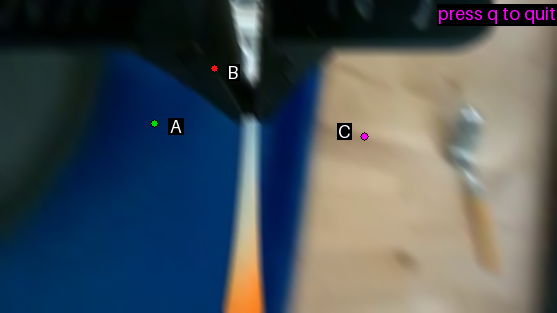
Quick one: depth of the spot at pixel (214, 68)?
6.7 cm
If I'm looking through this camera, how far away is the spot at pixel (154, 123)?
15.8 cm
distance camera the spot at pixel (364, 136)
22.7 cm
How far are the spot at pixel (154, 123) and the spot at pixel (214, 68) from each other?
10.6 cm
